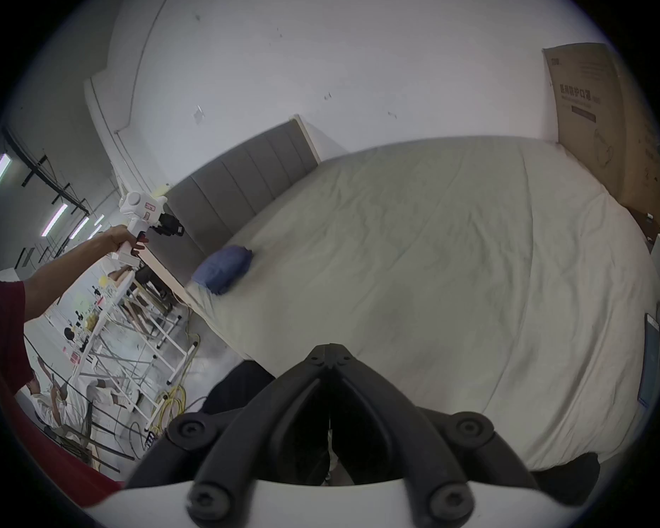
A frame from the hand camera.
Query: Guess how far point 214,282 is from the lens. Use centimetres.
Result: 50.3
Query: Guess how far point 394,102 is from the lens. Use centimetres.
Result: 80.1
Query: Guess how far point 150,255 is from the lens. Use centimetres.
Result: 57.8
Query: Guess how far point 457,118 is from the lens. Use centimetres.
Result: 69.2
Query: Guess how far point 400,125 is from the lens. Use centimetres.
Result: 88.5
